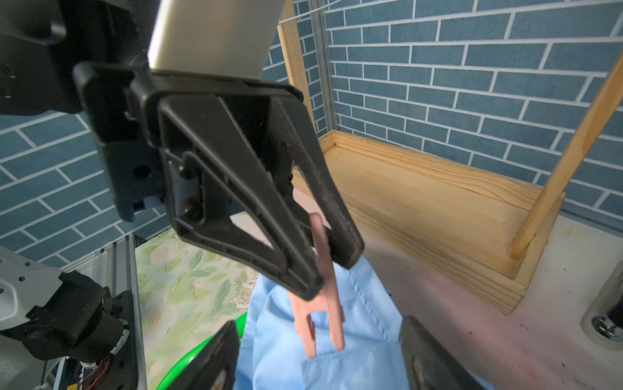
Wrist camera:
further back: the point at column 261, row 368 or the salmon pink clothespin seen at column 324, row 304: The point at column 261, row 368.
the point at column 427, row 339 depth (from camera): 7.8 cm.
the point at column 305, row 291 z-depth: 8.1 cm.
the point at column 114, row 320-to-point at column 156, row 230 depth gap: 27.0 cm.
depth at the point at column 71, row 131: 45.6 cm.
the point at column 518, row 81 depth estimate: 40.0 cm.
